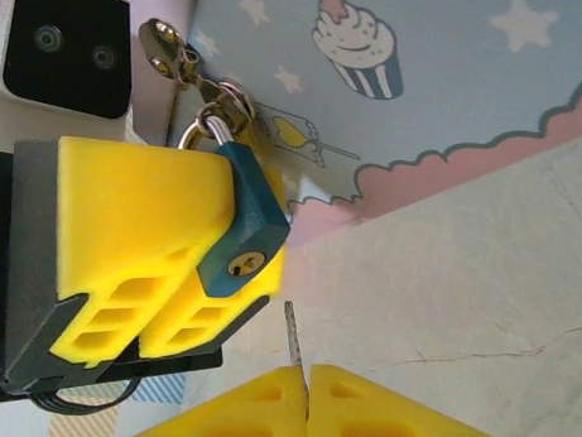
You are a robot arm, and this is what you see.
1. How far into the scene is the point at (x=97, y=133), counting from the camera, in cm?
roughly 17cm
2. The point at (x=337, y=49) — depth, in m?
roughly 0.08m
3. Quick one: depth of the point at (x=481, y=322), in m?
roughly 0.18m
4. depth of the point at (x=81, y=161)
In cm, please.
roughly 10cm
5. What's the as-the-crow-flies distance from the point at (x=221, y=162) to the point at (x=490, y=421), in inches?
roughly 5in
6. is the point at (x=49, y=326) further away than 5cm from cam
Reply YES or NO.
YES
